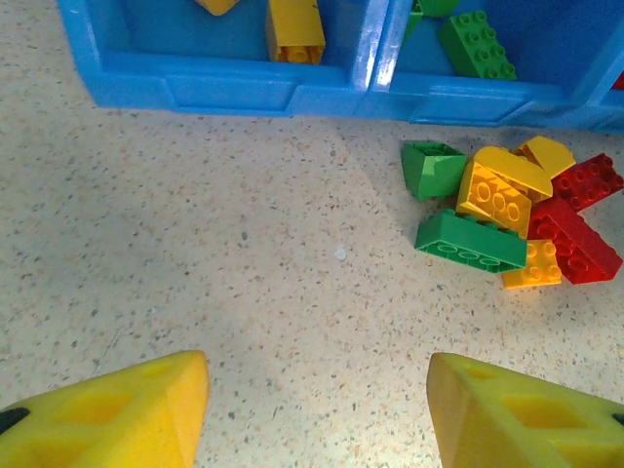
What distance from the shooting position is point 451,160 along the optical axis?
25.0 cm

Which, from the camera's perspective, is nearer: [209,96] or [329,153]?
[209,96]

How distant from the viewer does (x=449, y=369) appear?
78 millimetres

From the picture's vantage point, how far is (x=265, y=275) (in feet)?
0.778

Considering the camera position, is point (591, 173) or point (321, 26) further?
point (591, 173)

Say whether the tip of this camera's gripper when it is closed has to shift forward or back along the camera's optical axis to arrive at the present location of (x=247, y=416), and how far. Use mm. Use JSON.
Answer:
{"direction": "forward", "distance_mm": 124}

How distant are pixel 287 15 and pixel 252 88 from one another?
0.071 meters

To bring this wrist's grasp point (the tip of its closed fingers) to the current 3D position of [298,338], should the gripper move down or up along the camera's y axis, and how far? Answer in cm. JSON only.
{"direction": "down", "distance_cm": 3.0}

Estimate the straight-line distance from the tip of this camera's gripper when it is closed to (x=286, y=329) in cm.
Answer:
14.3

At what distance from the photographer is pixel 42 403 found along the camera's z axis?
66 millimetres

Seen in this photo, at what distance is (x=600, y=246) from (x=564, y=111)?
96mm

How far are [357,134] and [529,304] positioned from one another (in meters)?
0.175

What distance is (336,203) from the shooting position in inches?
10.17

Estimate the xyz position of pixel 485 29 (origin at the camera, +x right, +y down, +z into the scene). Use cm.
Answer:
(13.3, -15.7, 28.9)

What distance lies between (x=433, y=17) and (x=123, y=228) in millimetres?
287

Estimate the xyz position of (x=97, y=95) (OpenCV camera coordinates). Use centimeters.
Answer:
(-11.6, -7.5, 20.3)

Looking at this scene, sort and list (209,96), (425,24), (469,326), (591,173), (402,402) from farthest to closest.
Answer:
1. (425,24)
2. (591,173)
3. (469,326)
4. (402,402)
5. (209,96)

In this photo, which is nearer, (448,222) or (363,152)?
(448,222)

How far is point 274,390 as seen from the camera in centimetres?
22.3

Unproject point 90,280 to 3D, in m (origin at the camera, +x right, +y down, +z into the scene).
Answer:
(-0.127, 0.027, 0.216)

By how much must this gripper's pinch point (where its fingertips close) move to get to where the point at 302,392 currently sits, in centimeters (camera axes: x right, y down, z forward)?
(-0.7, 6.1, 13.3)

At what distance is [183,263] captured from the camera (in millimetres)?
229

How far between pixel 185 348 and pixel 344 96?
173 mm

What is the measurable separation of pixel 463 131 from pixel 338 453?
0.244 m

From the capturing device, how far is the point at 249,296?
23.2cm

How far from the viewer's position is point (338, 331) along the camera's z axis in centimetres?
23.9

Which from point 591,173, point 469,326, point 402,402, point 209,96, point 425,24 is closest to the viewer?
point 209,96
